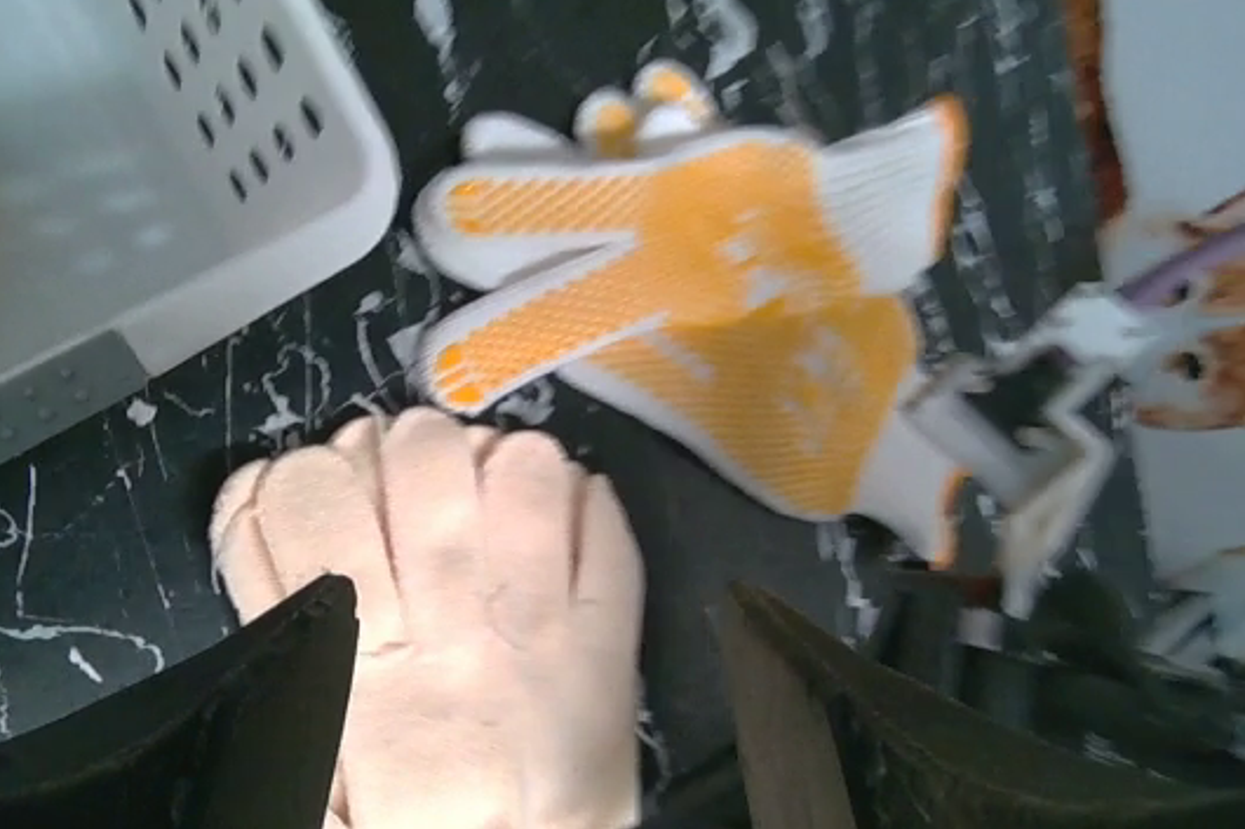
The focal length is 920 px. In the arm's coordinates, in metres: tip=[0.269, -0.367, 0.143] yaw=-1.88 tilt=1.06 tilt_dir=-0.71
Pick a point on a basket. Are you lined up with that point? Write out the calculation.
Basket: pixel (149, 90)
Where the gripper would land if lowered vertically: (291, 575)
Error right in the image ≈ -0.040 m
Error up in the image ≈ 0.121 m
Image right, in the arm's axes = (cos(yaw), sin(yaw)) = (cos(-1.88), sin(-1.88)) = (-0.304, -0.953)
Image up, in the arm's axes = (-sin(yaw), cos(yaw)) = (0.953, -0.304)
Move = error right * image right + error up * image up = -0.040 * (-0.304, -0.953) + 0.121 * (0.953, -0.304) = (0.127, 0.001) m
Goal = tip + move = (0.269, -0.367) + (0.127, 0.001) = (0.396, -0.366) m
Distance to move = sqrt(0.127^2 + 0.001^2) = 0.127 m
Lined up (within 0.02 m)? 0.127 >= 0.02, so no
